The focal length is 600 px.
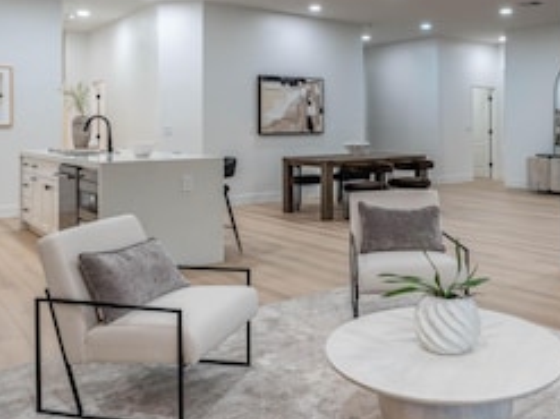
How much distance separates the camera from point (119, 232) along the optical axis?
3.21m

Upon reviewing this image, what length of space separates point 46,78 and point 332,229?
4.48 meters

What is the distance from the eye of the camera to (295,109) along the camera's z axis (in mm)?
9390

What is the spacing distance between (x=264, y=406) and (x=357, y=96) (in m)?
7.84

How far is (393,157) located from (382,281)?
514 centimetres

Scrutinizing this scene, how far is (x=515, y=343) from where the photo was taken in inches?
95.6

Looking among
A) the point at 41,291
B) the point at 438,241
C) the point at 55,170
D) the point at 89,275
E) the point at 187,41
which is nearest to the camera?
the point at 89,275

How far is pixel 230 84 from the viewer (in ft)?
28.9

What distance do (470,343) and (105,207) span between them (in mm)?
3486

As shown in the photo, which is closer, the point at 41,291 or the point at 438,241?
the point at 438,241

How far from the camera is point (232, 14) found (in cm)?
875

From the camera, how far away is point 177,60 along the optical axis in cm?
895

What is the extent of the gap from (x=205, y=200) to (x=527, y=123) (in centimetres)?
703

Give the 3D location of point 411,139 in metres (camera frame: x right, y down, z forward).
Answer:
(2.68, -1.44, 11.76)

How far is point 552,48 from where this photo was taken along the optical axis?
9608mm

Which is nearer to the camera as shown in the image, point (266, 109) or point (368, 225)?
point (368, 225)

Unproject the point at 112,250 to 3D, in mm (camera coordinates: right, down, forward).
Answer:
(-765, 165, 3076)

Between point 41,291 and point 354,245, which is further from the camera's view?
point 41,291

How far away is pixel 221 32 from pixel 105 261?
21.2 feet

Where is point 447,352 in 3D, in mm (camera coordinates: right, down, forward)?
(666, 542, 2369)

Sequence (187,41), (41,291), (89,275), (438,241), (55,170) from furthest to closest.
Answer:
(187,41)
(55,170)
(41,291)
(438,241)
(89,275)

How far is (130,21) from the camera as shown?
1024 centimetres

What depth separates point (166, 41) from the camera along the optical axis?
9058 mm
